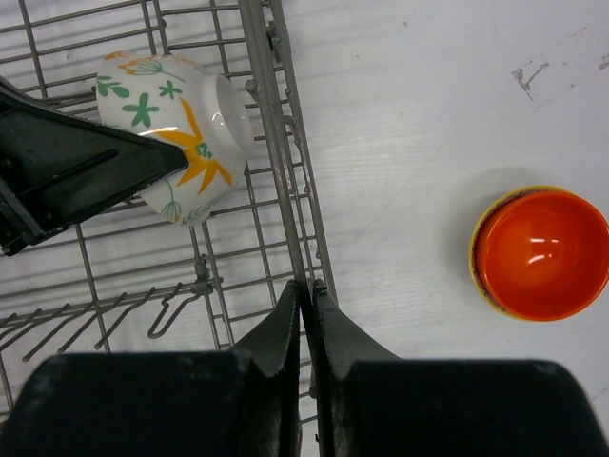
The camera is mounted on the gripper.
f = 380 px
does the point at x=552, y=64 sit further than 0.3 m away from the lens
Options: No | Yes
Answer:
Yes
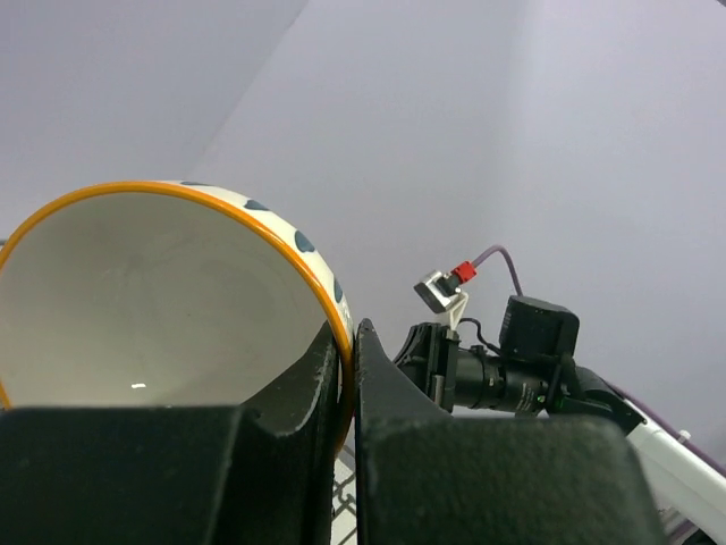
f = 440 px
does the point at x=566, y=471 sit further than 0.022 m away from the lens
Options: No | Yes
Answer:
Yes
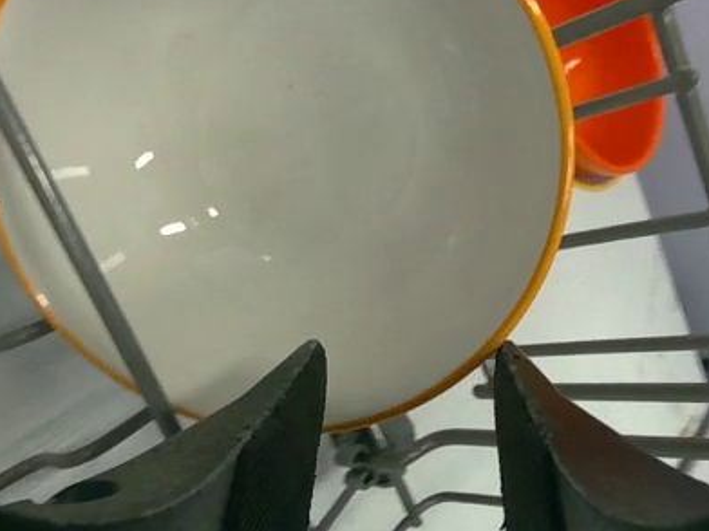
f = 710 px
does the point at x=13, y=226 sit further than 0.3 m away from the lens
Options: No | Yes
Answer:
No
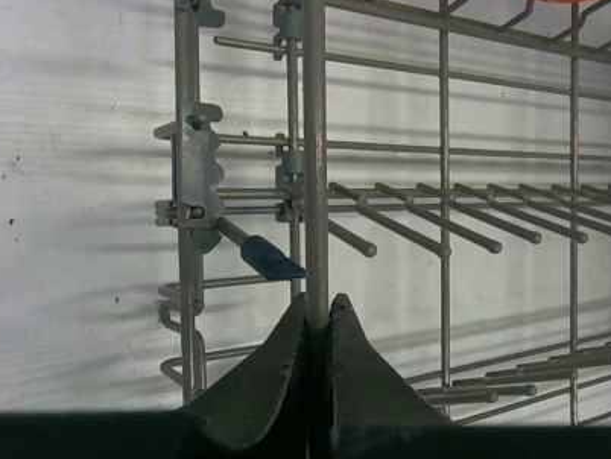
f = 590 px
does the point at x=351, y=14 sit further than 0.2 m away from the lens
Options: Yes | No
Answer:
Yes
